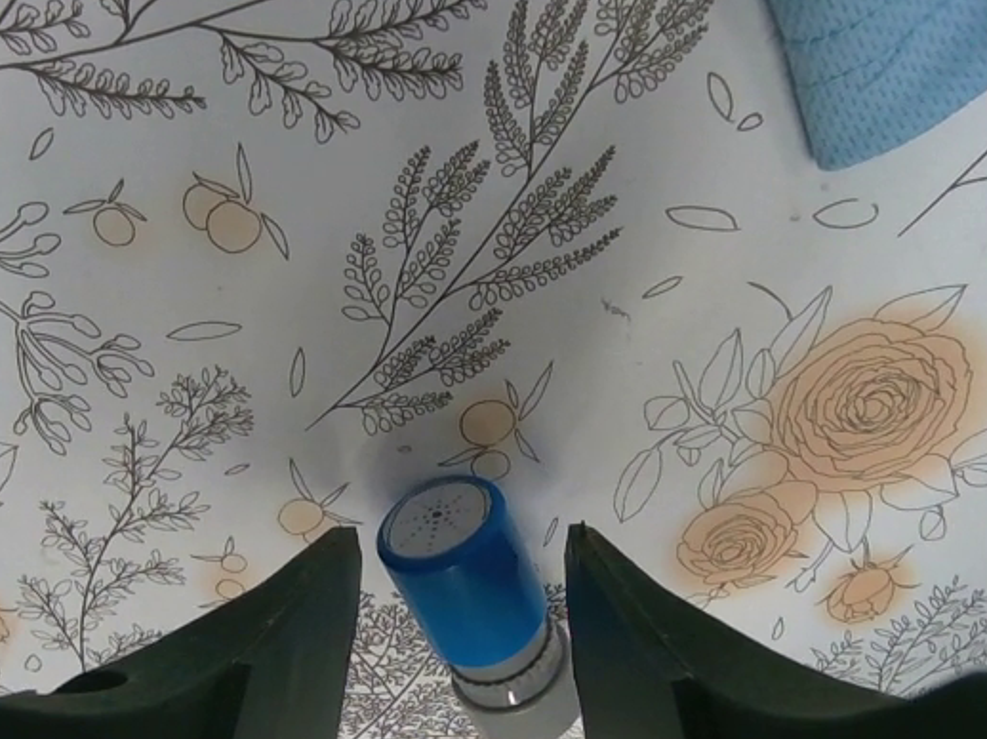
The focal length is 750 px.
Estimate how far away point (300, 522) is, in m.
0.168
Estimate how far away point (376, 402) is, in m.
0.150
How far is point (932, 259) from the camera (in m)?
0.133
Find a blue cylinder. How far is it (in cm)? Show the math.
Location: (452, 551)
Endpoints: (421, 485), (508, 659)
Apparent size = √((508 − 421)² + (659 − 485)²) = 195 px
Actual size ≈ 4.0 cm
Distance = focal length × actual size / apparent size = 750 × 4.0 / 195 = 15.4 cm
